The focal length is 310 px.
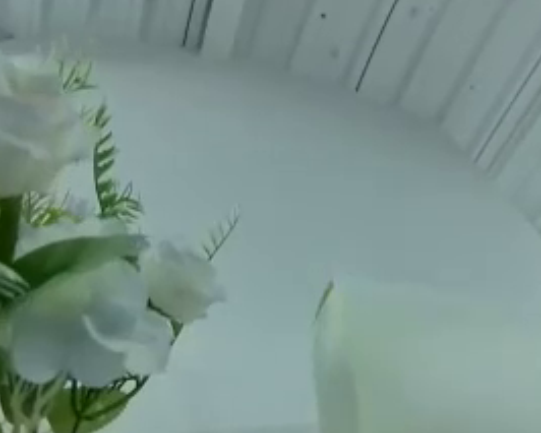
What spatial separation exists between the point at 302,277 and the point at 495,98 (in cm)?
155.1

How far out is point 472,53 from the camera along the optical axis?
120.4 centimetres

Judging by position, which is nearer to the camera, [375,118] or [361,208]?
[361,208]

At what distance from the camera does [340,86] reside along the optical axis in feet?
4.53

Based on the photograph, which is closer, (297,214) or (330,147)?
(297,214)

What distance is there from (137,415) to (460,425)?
21.3cm

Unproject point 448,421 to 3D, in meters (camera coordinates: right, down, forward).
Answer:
(0.064, 0.079, 0.087)

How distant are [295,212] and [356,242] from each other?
0.10 metres

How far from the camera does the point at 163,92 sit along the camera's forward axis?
781 millimetres

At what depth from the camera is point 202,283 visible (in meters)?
0.12

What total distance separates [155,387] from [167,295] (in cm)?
15.1

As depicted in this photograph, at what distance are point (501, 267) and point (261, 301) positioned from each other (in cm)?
43.5

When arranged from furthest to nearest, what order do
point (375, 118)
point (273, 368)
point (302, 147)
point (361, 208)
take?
point (375, 118), point (302, 147), point (361, 208), point (273, 368)

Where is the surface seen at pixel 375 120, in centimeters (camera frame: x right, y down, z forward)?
(32.5, -33.6, 102.9)

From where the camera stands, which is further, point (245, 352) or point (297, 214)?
point (297, 214)

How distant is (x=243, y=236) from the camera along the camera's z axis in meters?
0.38

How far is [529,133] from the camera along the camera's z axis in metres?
1.32

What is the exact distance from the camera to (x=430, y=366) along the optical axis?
105mm

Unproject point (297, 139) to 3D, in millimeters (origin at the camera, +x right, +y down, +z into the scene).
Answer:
(52, -165, 694)

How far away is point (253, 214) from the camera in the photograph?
1.390 feet

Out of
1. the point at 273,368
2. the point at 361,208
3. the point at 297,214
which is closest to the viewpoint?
the point at 273,368

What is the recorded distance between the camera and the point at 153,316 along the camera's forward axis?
0.331 ft

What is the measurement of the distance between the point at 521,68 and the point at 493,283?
56.11 inches
